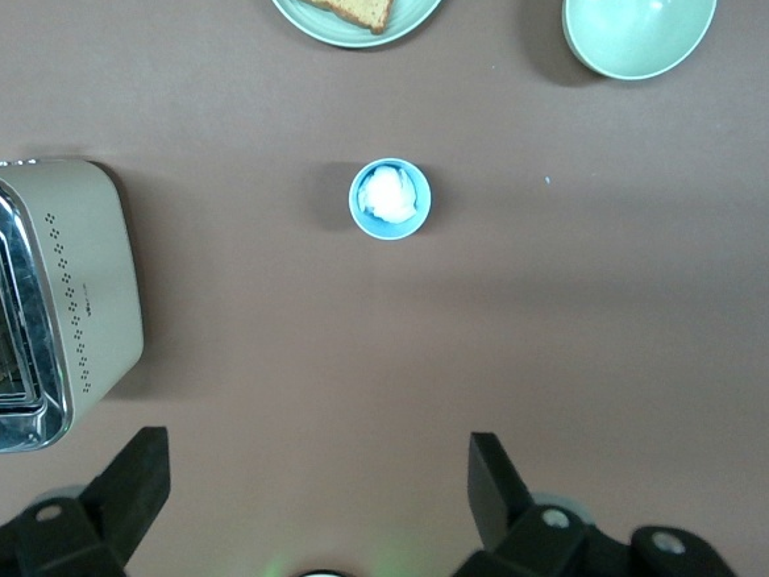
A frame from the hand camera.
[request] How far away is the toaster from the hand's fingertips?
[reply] about 356 mm
